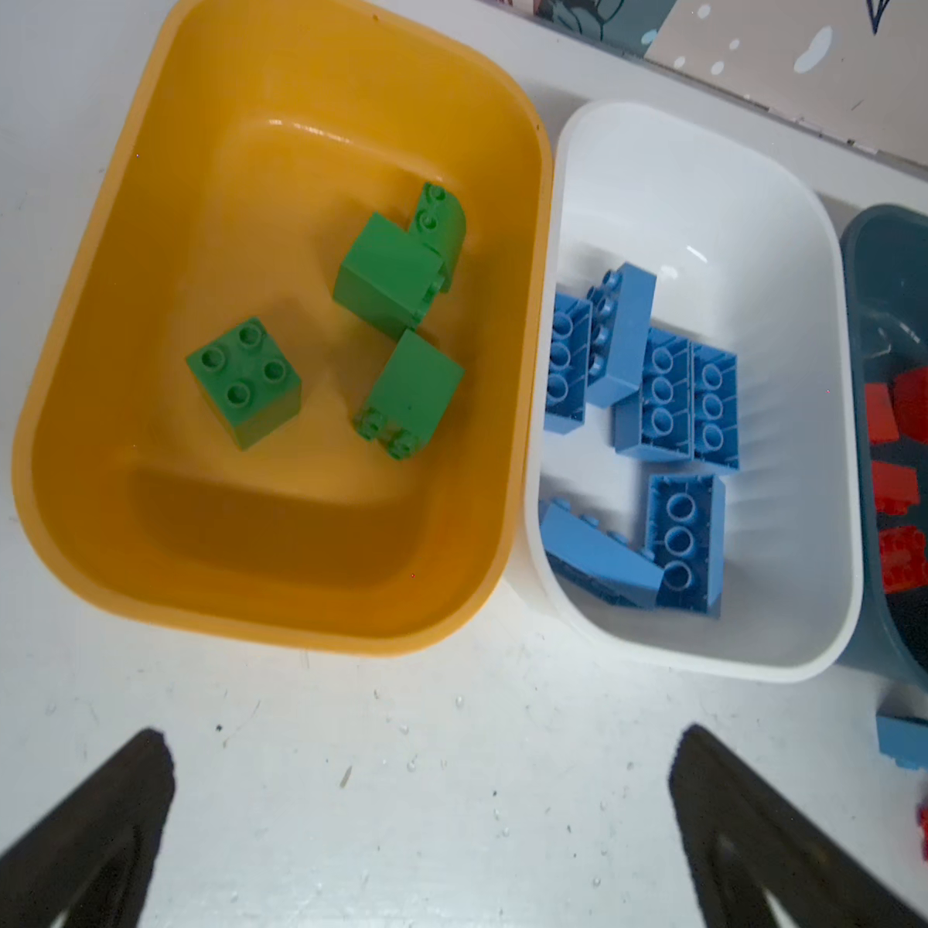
**Question:** A hand reaching in from which edge of the photo is more likely to knock the green brick at (248, 378), right or left?
**Answer:** left

**Question:** If the aim is to nudge the green brick at (248, 378) so it ends up nearer the green lego at (408, 397), should the gripper contact the green brick at (248, 378) on its left or right side from the camera's perspective?
**Answer:** left

**Question:** If a spotlight crossed the photo starting at the left edge, would it light the white tub at (677, 201) after or before lighting the centre?
**Answer:** after

